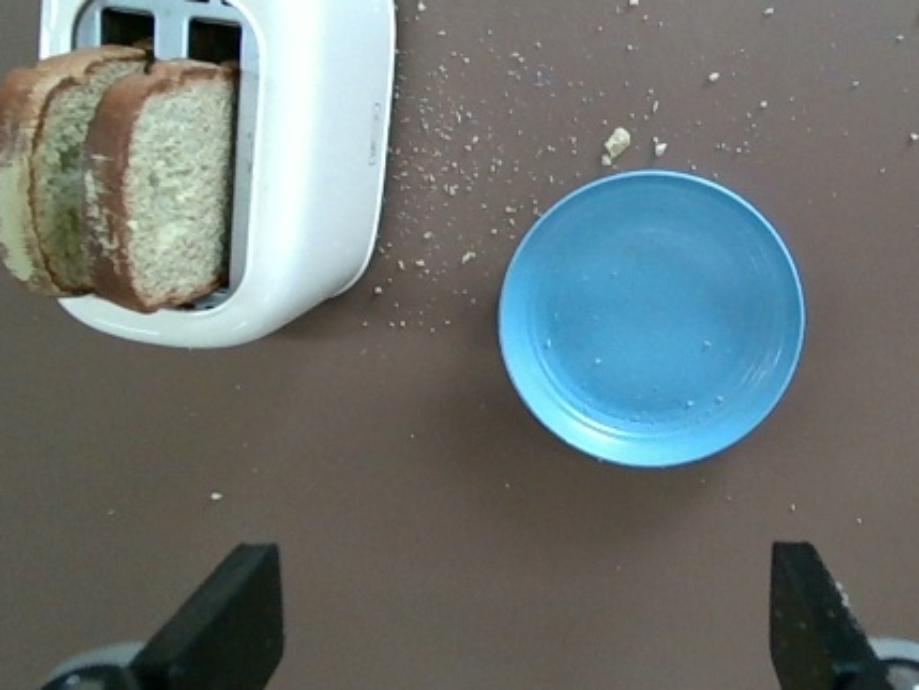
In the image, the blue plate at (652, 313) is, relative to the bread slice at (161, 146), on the right.
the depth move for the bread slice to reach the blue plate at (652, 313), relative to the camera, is farther
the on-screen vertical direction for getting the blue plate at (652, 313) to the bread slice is up
